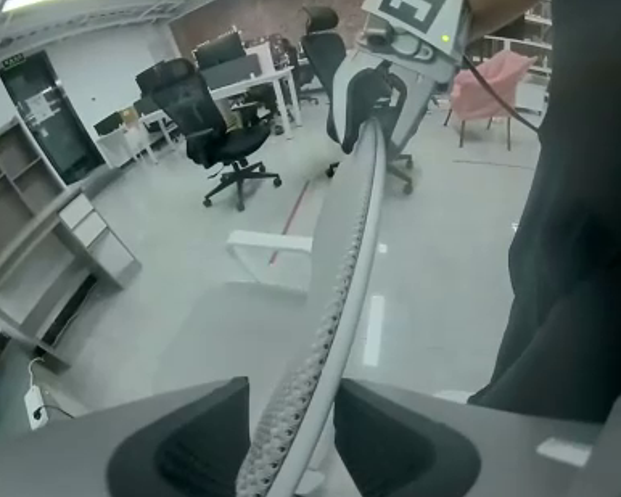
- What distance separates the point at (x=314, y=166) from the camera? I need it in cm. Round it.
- Approx. 218 cm.
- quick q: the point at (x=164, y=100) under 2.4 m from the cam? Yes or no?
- Yes.
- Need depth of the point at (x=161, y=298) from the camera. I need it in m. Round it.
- Approx. 1.31 m.
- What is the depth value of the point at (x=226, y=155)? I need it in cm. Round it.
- Approx. 160 cm.
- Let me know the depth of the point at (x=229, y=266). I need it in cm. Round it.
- Approx. 142 cm.
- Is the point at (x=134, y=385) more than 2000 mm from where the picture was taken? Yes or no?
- No.
